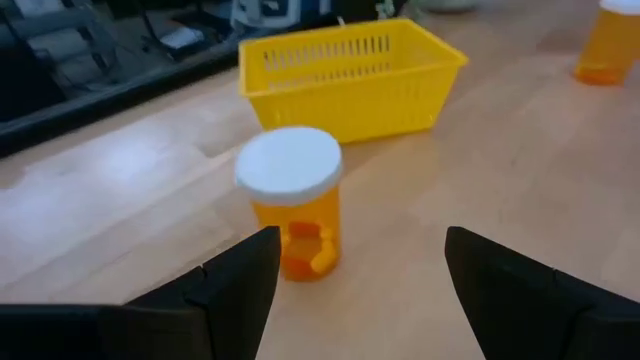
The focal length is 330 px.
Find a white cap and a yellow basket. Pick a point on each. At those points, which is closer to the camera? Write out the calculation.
White cap: at (290, 159), depth ≈ 12.9 cm
Yellow basket: at (354, 80), depth ≈ 20.0 cm
Depths: 12.9 < 20.0
Closer to the camera: white cap
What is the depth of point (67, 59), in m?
2.57
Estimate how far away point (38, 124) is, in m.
0.29
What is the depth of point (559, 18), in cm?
42.8
